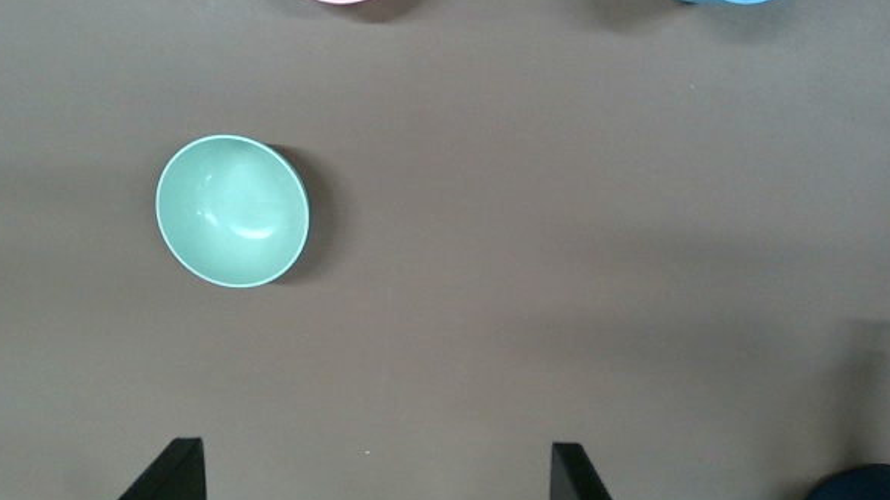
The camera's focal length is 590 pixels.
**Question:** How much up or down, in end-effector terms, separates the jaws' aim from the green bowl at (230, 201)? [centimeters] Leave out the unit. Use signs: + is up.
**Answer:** +5.1

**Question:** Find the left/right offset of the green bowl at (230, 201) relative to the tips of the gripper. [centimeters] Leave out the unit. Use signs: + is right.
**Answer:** -16.6

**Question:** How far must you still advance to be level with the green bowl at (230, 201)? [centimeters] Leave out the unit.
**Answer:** 40.1

